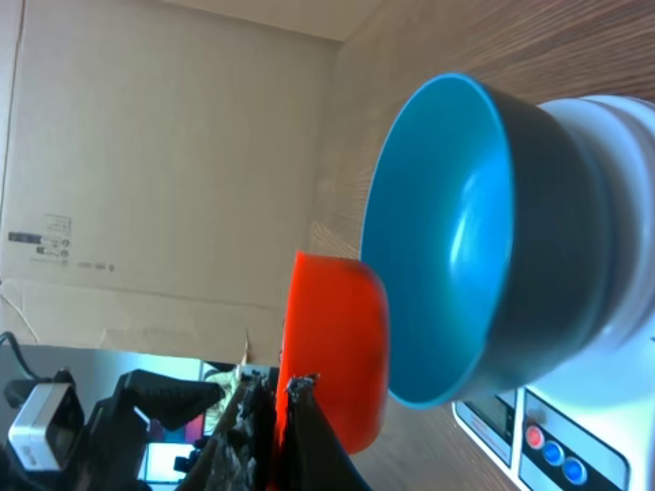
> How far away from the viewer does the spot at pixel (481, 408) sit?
approx. 30.8 cm
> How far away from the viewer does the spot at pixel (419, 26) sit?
approx. 53.5 cm
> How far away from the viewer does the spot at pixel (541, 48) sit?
approx. 31.9 cm
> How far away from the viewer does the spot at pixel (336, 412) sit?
approx. 11.2 cm
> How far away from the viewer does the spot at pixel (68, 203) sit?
approx. 94.4 cm
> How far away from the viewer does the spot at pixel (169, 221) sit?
approx. 99.8 cm
